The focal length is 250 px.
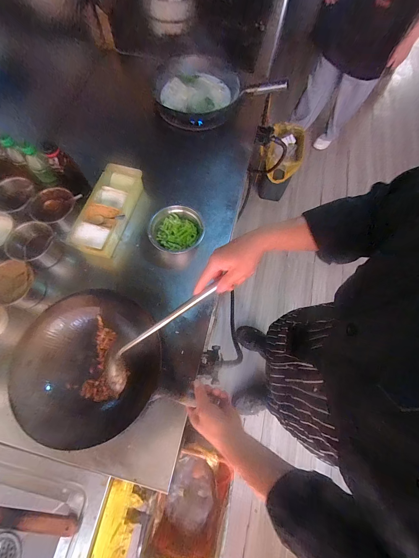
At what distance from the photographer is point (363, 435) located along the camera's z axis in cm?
27.3

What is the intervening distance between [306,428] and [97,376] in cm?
53.3

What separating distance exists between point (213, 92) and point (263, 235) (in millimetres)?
891

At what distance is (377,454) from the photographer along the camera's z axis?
24.6 centimetres

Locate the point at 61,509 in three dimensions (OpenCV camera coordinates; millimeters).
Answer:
(-362, 565, 604)

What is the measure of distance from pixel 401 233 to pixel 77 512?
928 millimetres

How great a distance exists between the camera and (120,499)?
81.1 cm

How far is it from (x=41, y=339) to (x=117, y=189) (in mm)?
502

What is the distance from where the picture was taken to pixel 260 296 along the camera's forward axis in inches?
57.49

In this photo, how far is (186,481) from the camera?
3.221 ft

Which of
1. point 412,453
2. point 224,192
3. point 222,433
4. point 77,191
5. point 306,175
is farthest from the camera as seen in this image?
point 306,175

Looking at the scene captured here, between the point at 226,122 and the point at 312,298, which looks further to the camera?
the point at 312,298

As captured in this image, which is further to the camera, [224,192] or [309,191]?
[309,191]

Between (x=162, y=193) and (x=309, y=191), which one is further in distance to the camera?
(x=309, y=191)

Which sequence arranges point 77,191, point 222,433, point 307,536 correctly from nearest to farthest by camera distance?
point 307,536, point 222,433, point 77,191

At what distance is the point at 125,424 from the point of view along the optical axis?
615mm

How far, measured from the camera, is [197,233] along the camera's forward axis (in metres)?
0.776

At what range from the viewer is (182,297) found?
73.8 cm

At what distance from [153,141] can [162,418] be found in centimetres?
95.8

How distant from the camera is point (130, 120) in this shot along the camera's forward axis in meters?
0.945

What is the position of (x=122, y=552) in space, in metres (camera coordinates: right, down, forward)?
(-0.271, 0.850, 0.766)

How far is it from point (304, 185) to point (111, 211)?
71.72 inches

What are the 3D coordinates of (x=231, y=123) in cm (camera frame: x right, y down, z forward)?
(8.8, -63.9, 100.9)
